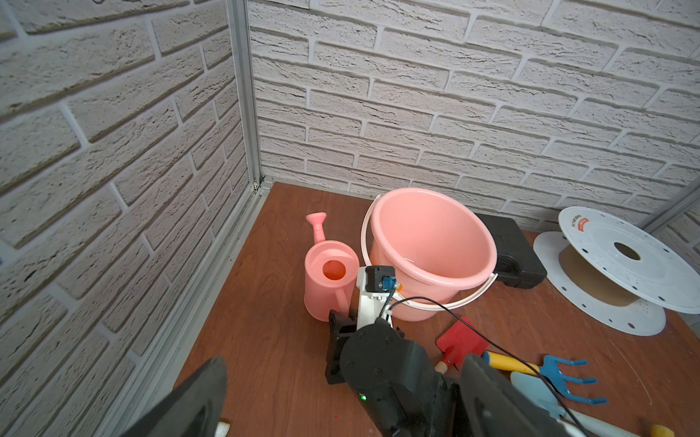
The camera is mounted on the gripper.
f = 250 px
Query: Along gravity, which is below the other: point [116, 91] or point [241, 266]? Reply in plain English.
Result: Point [241, 266] is lower.
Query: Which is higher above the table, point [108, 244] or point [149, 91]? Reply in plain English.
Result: Point [149, 91] is higher.
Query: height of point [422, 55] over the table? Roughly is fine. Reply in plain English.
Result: It's 33 centimeters up.
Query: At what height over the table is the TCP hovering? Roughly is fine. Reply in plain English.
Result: I'd estimate 36 centimeters.
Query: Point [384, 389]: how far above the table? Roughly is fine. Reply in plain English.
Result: Its height is 23 centimeters.
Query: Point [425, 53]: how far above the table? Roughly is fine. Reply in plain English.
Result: It's 34 centimeters up.
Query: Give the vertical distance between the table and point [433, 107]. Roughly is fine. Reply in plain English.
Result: Its height is 24 centimeters.
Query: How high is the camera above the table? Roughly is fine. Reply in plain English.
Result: The camera is at 46 centimeters.
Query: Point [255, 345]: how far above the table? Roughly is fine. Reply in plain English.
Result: It's 0 centimeters up.
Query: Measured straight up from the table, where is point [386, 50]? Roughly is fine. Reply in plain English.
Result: It's 33 centimeters up.
